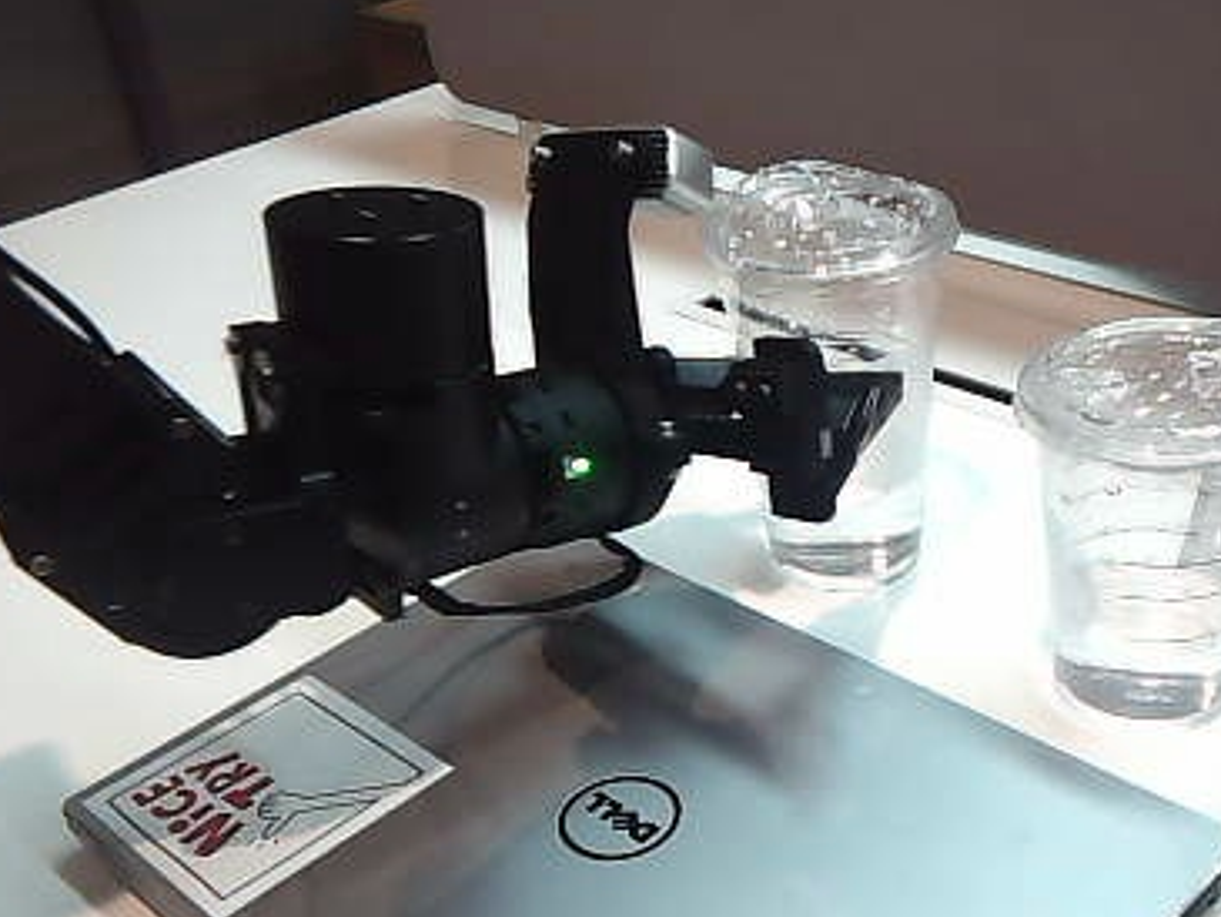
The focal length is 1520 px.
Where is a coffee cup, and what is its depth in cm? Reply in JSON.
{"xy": [841, 276], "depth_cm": 54.5}
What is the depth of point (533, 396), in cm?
48.9
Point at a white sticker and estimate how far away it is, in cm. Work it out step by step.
Pixel: (262, 794)
Edges: (139, 866), (382, 719)
Size in the image = sqrt((382 - 139)^2 + (866 - 719)^2) = 284 px
Actual size: about 9.5 cm
Depth = focal length * actual size / size in the image = 1520 * 9.5 / 284 = 50.8 cm
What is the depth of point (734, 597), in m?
0.631
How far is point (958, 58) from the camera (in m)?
0.825
